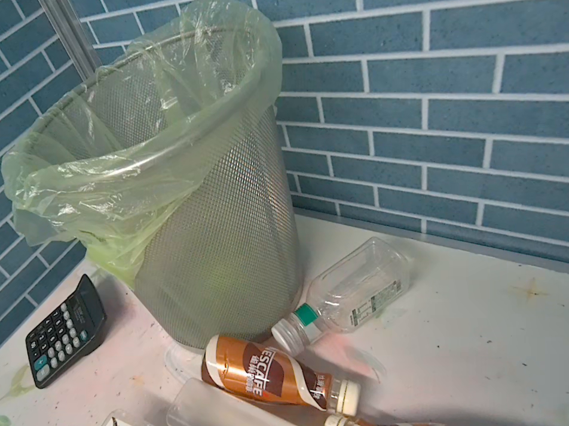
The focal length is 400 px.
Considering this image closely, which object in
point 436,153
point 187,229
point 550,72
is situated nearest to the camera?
point 187,229

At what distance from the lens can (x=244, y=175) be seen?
1.212ft

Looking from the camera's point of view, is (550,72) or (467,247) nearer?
(550,72)

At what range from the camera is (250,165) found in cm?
37.0

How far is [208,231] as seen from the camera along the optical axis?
1.214ft

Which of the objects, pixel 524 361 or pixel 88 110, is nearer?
pixel 524 361

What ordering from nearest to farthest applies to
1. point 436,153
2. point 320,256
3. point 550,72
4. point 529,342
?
1. point 550,72
2. point 529,342
3. point 436,153
4. point 320,256

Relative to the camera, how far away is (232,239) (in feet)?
1.290

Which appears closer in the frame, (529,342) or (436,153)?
(529,342)

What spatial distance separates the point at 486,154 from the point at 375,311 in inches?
7.66

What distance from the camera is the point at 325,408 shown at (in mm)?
402

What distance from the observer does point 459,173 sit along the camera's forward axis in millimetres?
518

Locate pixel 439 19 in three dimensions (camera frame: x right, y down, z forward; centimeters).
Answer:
(13.4, -16.1, 42.8)

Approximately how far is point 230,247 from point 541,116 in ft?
1.012

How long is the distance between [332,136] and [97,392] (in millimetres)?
455

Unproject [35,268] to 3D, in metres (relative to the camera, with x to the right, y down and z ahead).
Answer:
(-0.469, 0.096, 0.686)

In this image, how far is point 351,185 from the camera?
0.615 meters

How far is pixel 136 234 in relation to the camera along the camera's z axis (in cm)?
33.7

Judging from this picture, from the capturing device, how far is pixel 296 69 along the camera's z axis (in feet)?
1.765

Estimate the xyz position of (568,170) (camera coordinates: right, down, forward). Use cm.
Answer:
(26.7, -3.3, 45.8)

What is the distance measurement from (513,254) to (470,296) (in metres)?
0.086

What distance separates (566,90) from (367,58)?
6.93 inches

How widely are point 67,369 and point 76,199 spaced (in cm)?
37.0
